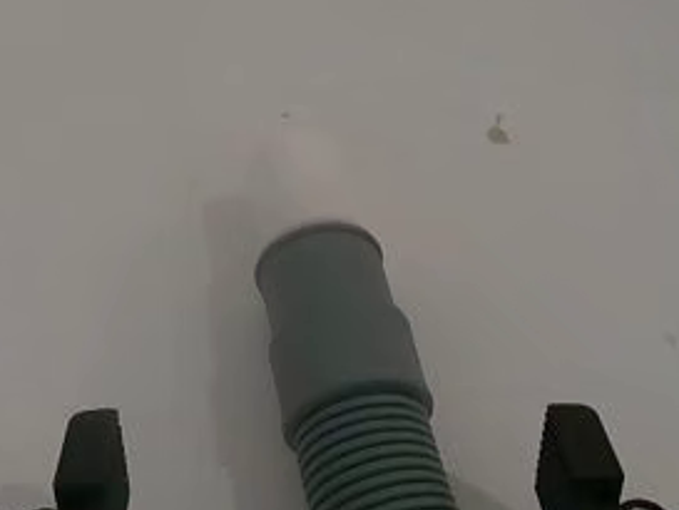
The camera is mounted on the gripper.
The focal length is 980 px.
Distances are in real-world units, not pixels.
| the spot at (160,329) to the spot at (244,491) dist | 0.038 m |
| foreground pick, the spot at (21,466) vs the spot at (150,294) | the spot at (21,466) |
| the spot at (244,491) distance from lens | 0.170 m |
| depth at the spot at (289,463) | 0.174 m |
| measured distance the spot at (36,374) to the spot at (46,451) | 0.017 m |
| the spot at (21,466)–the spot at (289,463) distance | 0.047 m |
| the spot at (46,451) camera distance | 0.170 m |
